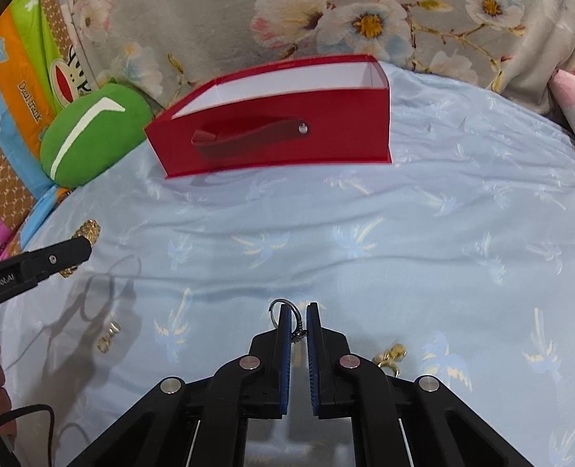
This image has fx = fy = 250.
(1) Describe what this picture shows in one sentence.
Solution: A black gripper reaches over a light blue printed sheet with small gold-coloured items on it, and a red box with a white top stands behind them.
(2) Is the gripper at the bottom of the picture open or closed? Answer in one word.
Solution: Closed
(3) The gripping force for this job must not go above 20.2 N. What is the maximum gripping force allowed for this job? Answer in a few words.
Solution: 20.2 N
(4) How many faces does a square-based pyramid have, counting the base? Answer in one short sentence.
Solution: A square-based pyramid has five faces.
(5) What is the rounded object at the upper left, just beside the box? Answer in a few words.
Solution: A green cushion
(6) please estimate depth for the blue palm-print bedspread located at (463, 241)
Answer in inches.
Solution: 6.7
